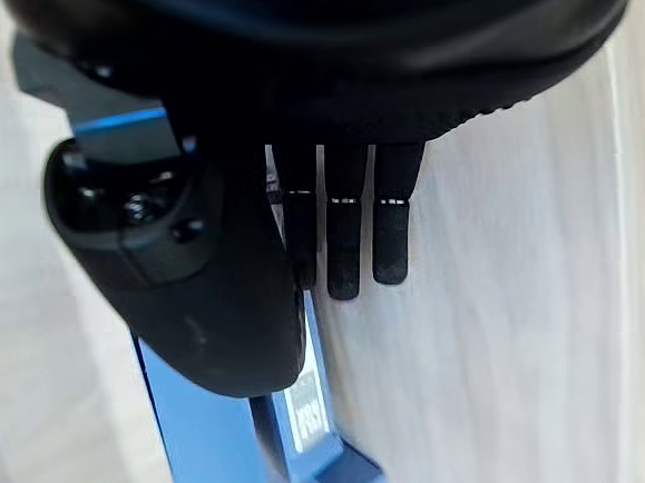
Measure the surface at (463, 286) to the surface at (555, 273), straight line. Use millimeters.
32 mm
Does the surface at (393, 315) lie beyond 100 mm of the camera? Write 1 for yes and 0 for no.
1
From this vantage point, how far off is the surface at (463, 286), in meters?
0.130 m
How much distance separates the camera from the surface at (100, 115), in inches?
2.0 in
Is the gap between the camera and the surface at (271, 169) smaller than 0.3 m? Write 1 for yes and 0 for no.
1
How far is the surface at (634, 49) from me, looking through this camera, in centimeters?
8.4 cm
